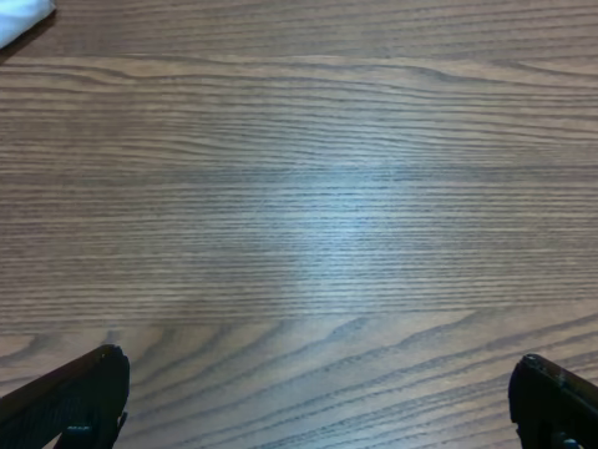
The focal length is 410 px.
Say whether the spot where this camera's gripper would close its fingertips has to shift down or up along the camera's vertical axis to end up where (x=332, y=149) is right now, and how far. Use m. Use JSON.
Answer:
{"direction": "up", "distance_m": 0.081}

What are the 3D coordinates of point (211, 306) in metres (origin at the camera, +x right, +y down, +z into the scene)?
(-0.050, 0.047, 0.234)

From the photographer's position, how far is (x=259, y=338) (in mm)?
234

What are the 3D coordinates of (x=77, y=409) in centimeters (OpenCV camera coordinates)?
(-4.3, 3.6, 8.0)

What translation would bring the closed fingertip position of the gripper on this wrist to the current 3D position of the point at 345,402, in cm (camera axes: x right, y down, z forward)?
(2.2, 6.9, 13.7)

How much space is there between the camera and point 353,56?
0.258 metres

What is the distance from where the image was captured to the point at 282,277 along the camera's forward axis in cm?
23.8

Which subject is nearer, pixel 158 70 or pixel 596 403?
pixel 596 403

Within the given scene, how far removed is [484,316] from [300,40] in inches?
8.17

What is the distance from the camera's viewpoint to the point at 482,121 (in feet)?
0.846

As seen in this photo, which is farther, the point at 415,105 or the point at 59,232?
the point at 415,105

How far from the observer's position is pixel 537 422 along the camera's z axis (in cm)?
8.2

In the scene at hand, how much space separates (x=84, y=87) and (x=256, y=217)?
0.419 ft

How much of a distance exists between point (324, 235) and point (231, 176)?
0.215ft

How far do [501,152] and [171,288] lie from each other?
22.2 centimetres

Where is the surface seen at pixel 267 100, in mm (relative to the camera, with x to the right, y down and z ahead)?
(-19, -77, 252)

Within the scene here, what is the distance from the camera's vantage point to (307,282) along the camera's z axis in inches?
9.40

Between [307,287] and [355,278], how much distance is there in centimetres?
3.0

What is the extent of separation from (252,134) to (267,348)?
0.417ft

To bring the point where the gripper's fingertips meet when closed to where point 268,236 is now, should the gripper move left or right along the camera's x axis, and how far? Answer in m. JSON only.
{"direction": "left", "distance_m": 0.022}

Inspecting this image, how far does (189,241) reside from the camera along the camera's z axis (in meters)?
0.238

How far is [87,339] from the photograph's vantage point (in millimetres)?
228

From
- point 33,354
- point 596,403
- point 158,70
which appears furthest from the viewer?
point 158,70

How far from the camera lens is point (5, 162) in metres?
0.238

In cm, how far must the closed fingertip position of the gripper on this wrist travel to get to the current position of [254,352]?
14.6

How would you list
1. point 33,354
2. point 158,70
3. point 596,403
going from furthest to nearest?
1. point 158,70
2. point 33,354
3. point 596,403
